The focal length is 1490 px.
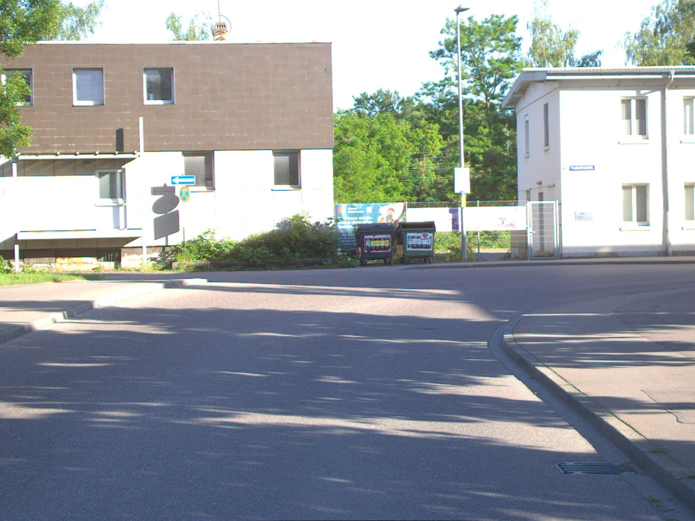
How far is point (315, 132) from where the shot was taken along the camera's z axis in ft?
166

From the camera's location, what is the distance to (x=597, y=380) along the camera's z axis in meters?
13.5

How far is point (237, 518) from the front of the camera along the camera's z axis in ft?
25.7

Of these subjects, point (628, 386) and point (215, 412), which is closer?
point (215, 412)

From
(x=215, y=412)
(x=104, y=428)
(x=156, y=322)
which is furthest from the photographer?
(x=156, y=322)

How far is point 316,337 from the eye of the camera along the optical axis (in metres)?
19.7

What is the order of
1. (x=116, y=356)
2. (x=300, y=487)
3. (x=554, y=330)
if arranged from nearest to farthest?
(x=300, y=487), (x=116, y=356), (x=554, y=330)

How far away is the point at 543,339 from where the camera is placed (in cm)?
1793

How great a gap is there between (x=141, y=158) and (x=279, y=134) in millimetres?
4679

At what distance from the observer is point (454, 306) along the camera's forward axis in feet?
87.3

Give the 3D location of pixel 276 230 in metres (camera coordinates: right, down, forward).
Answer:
(-2.36, -0.98, 49.77)

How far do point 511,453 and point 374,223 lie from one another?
39892 mm

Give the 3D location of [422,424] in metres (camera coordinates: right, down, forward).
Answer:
(0.57, 1.25, 11.38)

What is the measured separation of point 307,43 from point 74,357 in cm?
3423

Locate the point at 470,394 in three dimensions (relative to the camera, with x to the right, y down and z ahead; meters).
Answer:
(1.12, 1.21, 13.54)

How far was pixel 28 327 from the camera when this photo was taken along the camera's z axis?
21001 mm

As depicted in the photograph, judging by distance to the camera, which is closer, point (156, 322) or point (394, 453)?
point (394, 453)

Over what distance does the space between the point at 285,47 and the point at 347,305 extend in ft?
82.1

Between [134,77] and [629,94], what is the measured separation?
17095mm

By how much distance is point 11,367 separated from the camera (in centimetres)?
1658

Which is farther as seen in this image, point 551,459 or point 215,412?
point 215,412

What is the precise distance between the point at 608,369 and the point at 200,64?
3722 cm

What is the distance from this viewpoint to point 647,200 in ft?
172
